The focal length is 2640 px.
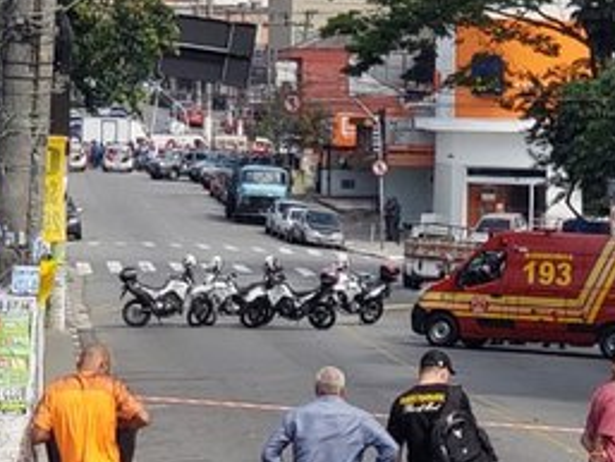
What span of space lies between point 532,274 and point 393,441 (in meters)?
31.9

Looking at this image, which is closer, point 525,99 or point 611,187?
point 611,187

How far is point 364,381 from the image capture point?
131 feet

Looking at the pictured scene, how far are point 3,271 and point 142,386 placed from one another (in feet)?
76.5

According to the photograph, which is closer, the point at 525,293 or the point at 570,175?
the point at 525,293

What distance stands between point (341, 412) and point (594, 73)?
6112cm

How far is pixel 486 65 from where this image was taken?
7747 centimetres

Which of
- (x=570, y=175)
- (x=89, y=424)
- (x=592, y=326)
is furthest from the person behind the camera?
(x=570, y=175)

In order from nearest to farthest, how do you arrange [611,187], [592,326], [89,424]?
1. [89,424]
2. [592,326]
3. [611,187]

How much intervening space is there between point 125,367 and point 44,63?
86.2ft

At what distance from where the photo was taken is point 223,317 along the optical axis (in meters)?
55.8

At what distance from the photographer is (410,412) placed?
16096mm

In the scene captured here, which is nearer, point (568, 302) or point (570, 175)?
point (568, 302)

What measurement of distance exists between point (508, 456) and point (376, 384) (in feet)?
32.4

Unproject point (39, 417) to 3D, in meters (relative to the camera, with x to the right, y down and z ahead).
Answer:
(-1.53, 1.07, 15.18)

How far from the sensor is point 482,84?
76.0 meters

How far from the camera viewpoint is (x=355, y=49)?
2888 inches

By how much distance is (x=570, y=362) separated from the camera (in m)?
46.6

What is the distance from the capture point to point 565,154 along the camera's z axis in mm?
77499

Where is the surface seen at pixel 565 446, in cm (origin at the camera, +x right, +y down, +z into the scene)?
(303, 253, 3091)

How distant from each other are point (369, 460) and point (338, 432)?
333 millimetres

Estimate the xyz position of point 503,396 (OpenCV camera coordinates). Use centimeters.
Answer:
(285, 240, 3827)

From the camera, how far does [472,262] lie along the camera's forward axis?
159 ft
